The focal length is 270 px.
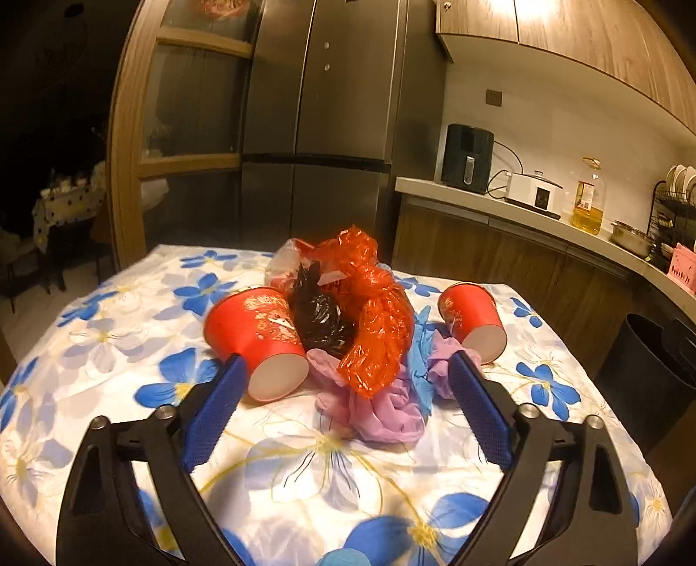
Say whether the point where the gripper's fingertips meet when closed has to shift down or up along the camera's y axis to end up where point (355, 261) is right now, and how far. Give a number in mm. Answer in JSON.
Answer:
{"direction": "up", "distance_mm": 54}

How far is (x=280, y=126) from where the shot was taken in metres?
0.907

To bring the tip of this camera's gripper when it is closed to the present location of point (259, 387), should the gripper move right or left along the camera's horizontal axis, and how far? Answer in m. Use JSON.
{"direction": "left", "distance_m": 0.061}

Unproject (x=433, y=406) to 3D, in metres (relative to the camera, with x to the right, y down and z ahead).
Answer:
(0.074, 0.103, 0.203)

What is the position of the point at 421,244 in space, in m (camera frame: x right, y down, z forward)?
(0.269, -0.144, 0.924)

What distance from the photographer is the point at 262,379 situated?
0.173 meters

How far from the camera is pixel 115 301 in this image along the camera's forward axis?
0.256 metres

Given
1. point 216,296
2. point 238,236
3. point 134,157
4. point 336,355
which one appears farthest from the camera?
point 238,236

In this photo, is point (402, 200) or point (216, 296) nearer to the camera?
point (216, 296)

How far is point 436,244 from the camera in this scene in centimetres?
89.5

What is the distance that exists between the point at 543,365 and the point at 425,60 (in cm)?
113.4

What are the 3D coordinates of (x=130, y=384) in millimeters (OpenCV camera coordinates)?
(-182, 83, 160)

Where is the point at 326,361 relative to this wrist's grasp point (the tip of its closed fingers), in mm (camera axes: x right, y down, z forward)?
(-15, 24, 73)

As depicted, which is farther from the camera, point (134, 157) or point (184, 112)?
point (184, 112)

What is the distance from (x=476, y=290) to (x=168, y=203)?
1.171m

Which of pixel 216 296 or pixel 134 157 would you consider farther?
pixel 134 157

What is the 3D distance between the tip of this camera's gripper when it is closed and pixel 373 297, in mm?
80

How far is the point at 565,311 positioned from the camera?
0.699 meters

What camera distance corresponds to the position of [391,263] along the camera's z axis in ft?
3.390

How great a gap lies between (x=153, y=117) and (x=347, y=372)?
46.38 inches

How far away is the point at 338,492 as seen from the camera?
129 mm

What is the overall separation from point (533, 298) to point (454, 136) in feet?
2.462

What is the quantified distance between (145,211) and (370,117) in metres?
0.929

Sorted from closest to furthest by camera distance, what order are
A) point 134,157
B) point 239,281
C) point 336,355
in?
point 336,355 < point 239,281 < point 134,157

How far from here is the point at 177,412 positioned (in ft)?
0.210

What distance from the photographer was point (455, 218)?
0.830 meters

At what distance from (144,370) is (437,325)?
0.325 meters
